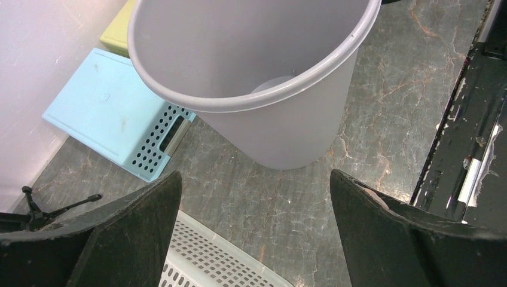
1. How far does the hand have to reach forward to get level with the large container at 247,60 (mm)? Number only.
322
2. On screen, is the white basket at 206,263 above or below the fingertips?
below
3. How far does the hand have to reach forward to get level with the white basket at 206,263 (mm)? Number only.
18
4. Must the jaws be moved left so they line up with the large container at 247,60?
yes
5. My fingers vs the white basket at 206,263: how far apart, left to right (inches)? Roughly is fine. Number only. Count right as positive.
-3
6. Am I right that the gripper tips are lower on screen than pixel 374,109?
yes
